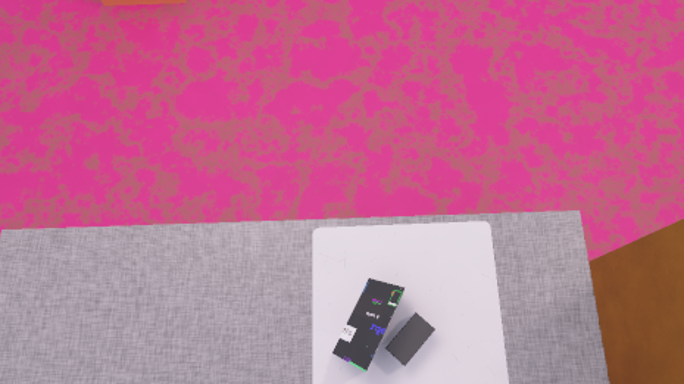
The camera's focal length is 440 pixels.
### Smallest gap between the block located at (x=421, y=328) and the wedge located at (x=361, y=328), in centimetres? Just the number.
1.0

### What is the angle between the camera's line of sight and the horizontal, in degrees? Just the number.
68

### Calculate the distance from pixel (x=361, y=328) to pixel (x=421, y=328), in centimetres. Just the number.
8.4

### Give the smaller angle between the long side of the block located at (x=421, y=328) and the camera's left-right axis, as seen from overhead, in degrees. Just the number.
47

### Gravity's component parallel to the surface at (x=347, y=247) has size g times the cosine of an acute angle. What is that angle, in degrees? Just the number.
90

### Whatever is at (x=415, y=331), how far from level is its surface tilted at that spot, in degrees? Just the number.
0

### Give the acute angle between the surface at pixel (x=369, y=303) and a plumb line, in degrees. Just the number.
41

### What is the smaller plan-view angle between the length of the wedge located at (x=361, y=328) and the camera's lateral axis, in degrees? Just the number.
63

